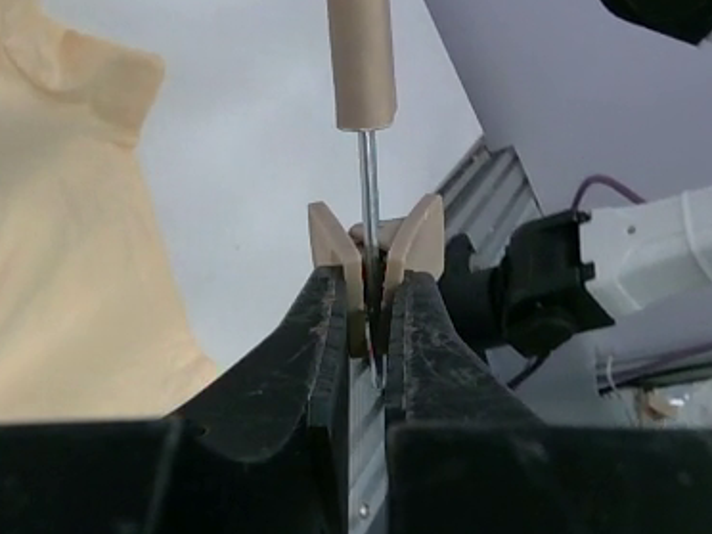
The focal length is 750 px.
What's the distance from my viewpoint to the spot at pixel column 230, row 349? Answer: Close to 428 mm.
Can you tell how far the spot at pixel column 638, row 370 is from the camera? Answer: 872 mm.
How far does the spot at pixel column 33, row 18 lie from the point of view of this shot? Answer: I'd say 355 mm.
